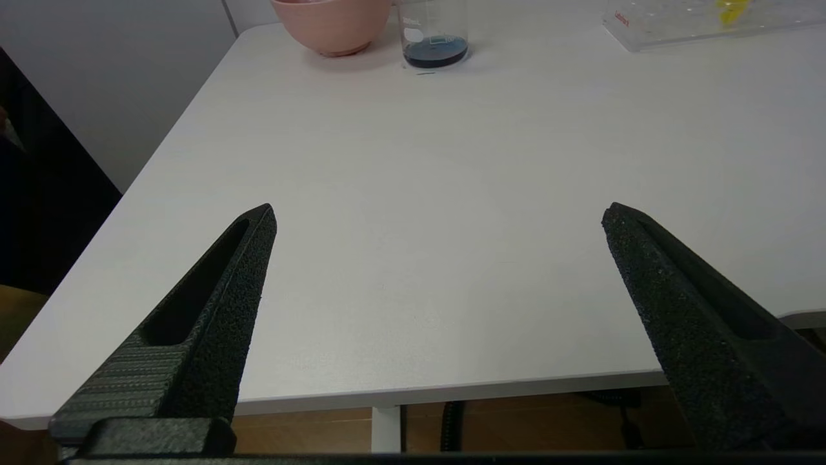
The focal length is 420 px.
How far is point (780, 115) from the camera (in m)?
0.325
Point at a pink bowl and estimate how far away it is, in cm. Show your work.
Pixel: (333, 26)
Opposite edges: (286, 28), (384, 28)
Span in pixels = 384 - 286 = 98 px
Real span ≈ 11.5 cm
Distance from the camera = focal length × real span / span in pixels = 420 × 11.5 / 98 = 49.3 cm
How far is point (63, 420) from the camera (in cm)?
6.1
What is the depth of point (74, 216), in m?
0.890
